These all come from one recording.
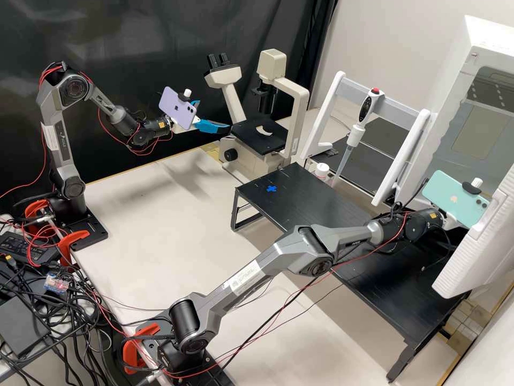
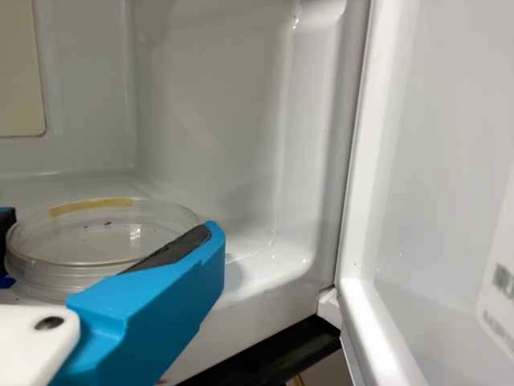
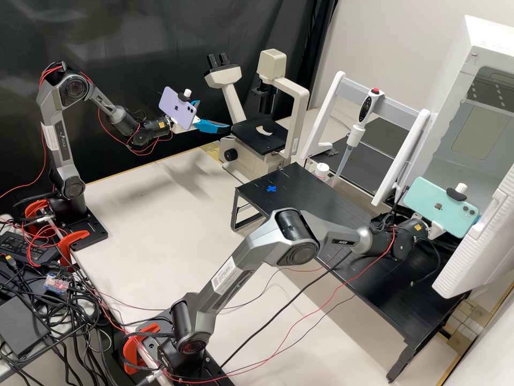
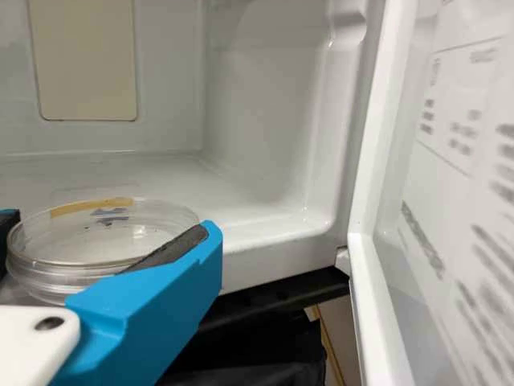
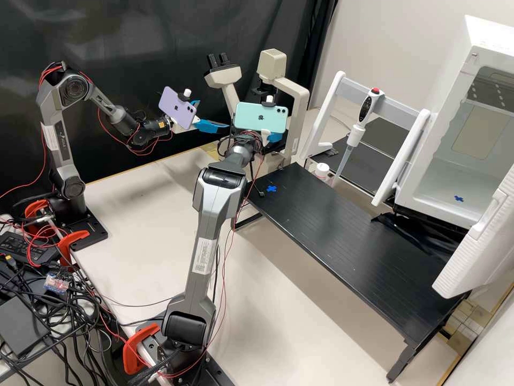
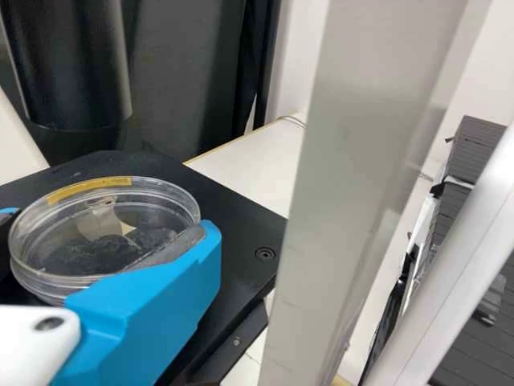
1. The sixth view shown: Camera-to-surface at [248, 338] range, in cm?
15.6cm.
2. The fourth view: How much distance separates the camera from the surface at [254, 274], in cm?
24.0cm.
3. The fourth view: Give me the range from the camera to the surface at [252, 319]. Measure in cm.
24.4cm.
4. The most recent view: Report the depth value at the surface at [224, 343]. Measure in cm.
15.3cm.
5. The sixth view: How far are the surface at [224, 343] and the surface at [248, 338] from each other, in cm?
1.1cm.
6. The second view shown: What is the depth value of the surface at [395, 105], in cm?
14.0cm.
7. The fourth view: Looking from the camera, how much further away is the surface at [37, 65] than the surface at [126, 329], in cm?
29.2cm.
